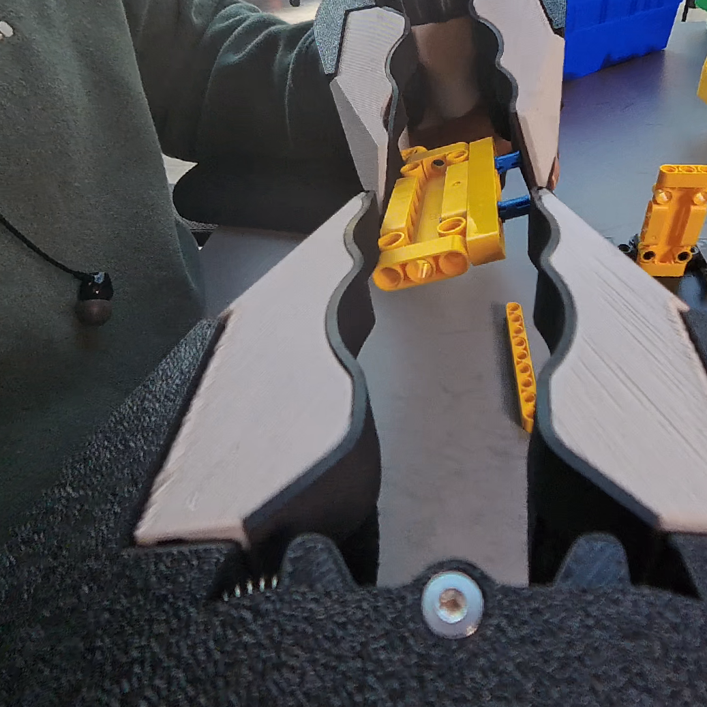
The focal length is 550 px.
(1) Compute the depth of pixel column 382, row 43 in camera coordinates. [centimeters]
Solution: Approximately 19 centimeters.
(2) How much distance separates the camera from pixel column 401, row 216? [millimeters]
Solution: It's roughly 139 millimeters from the lens.
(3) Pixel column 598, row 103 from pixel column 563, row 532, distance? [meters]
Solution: 0.48 meters
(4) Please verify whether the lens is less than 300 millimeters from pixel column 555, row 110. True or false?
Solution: True
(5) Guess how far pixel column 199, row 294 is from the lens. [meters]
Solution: Around 0.31 meters.
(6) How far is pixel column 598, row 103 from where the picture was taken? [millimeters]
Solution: I'd say 436 millimeters.
